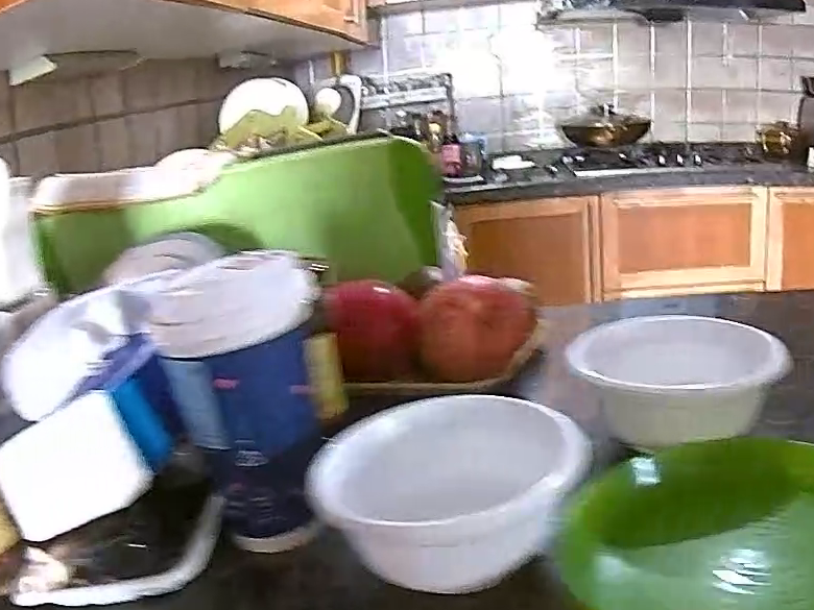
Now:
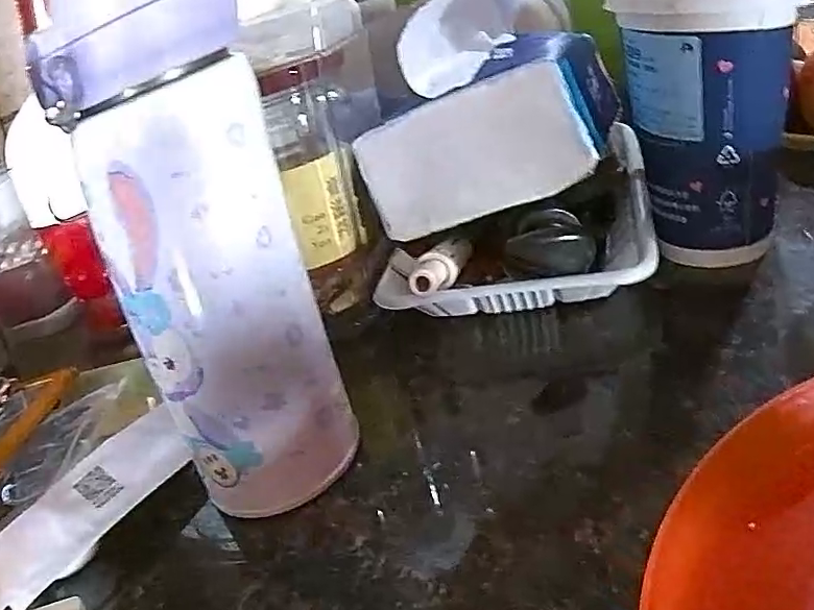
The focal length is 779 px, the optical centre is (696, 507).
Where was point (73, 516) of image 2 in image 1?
out of view
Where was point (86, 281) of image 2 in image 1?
out of view
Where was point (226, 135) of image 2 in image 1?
out of view
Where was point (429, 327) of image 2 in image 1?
out of view
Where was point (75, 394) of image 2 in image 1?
out of view
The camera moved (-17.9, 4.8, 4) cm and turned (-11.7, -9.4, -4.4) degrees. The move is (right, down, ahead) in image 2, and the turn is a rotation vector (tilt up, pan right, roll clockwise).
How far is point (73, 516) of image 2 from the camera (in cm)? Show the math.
Same point in image 1: out of view, so can't triangulate
Estimated depth ≈ 23.2 cm
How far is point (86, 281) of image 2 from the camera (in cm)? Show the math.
Same point in image 1: out of view, so can't triangulate
Estimated depth ≈ 34.2 cm
